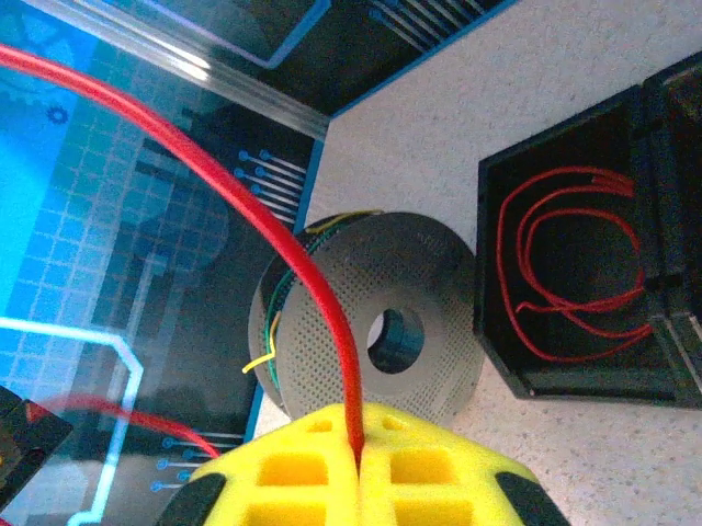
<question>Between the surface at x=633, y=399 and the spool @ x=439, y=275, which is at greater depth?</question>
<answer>the spool @ x=439, y=275</answer>
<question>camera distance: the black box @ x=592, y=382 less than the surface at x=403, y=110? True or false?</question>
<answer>true</answer>
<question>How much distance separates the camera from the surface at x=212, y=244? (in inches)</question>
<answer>31.0 inches</answer>
